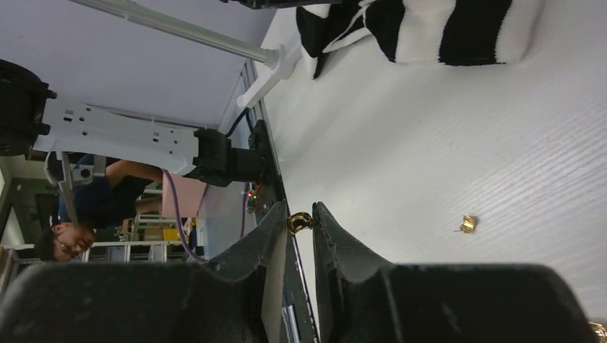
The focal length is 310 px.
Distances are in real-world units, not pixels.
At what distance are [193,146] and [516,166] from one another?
425 millimetres

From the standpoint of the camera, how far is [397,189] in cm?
31.7

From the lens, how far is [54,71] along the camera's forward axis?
0.656 meters

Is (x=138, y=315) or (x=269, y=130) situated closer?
(x=138, y=315)

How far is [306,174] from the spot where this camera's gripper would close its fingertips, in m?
0.327

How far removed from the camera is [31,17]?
56.2cm

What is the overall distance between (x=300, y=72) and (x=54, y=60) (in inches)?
20.90

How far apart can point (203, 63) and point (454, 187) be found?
2.158 feet

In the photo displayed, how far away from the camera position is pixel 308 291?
0.437m

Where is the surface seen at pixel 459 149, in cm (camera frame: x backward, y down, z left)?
(-26.2, -2.0, -13.4)

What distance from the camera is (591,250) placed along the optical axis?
0.603 ft

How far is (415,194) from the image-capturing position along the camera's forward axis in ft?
0.975

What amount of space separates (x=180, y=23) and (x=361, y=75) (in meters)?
0.277

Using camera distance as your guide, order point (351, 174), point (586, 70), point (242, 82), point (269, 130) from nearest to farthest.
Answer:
1. point (586, 70)
2. point (351, 174)
3. point (269, 130)
4. point (242, 82)

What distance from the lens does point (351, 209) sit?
1.231ft

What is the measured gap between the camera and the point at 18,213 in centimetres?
254.8

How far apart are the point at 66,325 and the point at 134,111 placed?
2.917ft

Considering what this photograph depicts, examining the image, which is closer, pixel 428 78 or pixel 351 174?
pixel 428 78

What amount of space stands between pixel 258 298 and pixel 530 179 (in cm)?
22.9

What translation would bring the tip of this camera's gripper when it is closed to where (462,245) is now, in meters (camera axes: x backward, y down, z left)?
(-0.103, 0.043, -0.133)

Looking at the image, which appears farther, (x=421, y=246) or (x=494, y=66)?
(x=421, y=246)

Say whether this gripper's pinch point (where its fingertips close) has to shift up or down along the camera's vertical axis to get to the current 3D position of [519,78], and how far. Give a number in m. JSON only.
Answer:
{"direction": "up", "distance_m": 0.087}

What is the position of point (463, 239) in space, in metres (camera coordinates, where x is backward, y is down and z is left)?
(-0.252, 0.055, -0.132)

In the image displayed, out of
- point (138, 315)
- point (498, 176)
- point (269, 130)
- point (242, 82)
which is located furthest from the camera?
point (242, 82)

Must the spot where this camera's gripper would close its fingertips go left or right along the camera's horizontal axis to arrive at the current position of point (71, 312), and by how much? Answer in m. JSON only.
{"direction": "left", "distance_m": 0.022}

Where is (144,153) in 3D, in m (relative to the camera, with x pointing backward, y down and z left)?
(-0.444, -0.028, 0.227)

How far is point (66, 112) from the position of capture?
1.240 ft
